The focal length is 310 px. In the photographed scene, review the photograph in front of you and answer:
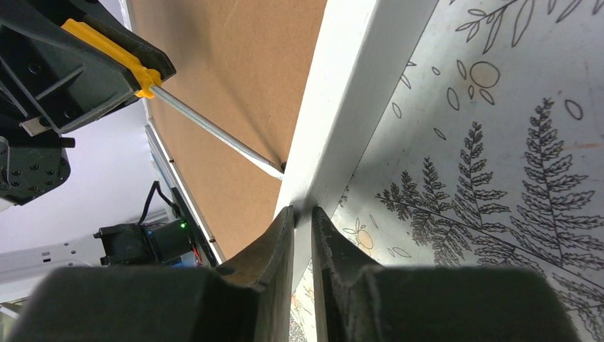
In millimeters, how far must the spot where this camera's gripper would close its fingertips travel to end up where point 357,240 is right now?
32

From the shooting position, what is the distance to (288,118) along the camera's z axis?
167 mm

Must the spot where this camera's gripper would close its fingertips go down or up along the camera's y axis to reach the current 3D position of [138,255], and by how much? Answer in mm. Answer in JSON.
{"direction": "down", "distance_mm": 108}

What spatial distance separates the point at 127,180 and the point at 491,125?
33.53 inches

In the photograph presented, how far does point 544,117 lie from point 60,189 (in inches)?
33.95

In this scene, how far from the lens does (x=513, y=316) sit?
0.03 meters

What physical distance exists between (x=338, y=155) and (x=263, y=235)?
1.66 inches

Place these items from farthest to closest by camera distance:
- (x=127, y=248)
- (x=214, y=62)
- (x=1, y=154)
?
(x=127, y=248), (x=1, y=154), (x=214, y=62)

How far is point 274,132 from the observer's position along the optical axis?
0.594ft

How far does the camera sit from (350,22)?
0.277 feet

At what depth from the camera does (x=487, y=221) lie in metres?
0.10

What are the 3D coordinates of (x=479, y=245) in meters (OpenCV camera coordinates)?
(0.057, 0.023, 0.100)

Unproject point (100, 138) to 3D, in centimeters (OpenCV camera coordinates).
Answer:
(-45.1, -7.9, 67.2)

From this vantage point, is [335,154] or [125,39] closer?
[335,154]

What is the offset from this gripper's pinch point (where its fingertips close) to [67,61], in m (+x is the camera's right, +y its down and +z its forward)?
(-0.132, -0.081, 0.021)

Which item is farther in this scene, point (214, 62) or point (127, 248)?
point (127, 248)

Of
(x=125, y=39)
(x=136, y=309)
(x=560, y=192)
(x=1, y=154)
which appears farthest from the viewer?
(x=1, y=154)

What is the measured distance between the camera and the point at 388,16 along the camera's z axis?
3.26 inches

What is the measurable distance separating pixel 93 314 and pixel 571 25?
0.10 m

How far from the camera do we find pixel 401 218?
0.13 metres

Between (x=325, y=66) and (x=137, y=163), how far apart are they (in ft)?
2.60

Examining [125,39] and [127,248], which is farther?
[127,248]

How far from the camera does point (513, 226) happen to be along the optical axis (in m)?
0.09

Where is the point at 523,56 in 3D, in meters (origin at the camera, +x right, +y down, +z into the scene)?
(0.054, -0.029, 0.075)

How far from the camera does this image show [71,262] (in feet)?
1.42

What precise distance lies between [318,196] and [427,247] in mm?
49

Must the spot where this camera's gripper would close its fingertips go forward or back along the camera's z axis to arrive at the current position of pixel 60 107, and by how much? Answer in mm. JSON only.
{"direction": "forward", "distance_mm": 42}
